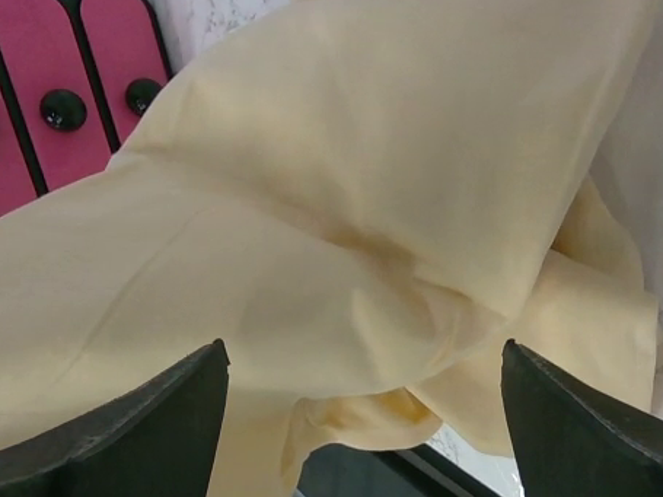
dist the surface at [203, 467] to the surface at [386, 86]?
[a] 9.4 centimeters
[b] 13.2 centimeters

b

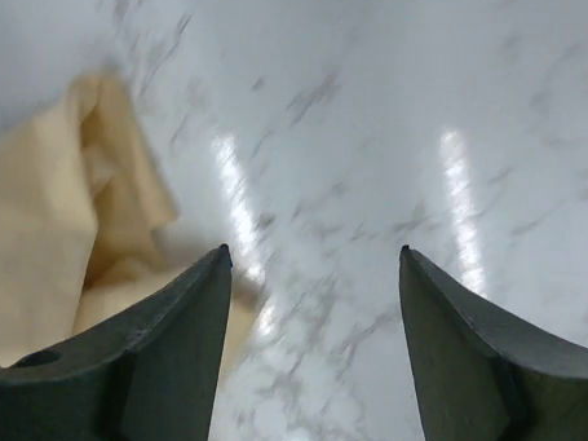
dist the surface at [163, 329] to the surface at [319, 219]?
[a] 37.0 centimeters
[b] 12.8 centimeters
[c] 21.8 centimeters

c

